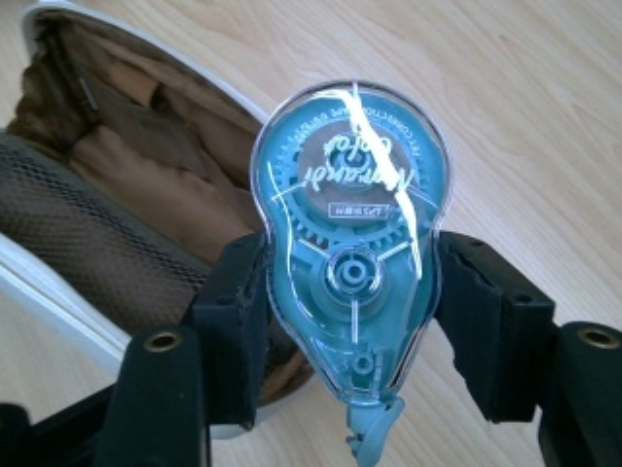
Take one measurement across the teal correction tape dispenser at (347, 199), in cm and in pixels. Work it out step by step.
Actual size ~ 6.4 cm
Edges: (331, 389), (358, 83)
Apparent size = sqrt((358 - 331)**2 + (389 - 83)**2) = 307 px
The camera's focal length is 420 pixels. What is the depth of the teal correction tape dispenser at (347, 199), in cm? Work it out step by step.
Depth = focal length * actual size / apparent size = 420 * 6.4 / 307 = 8.8 cm
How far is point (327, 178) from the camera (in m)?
0.09
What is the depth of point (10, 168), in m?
0.20
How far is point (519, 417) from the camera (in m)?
0.07
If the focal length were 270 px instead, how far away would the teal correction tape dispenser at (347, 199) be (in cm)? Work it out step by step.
Depth = focal length * actual size / apparent size = 270 * 6.4 / 307 = 5.6 cm
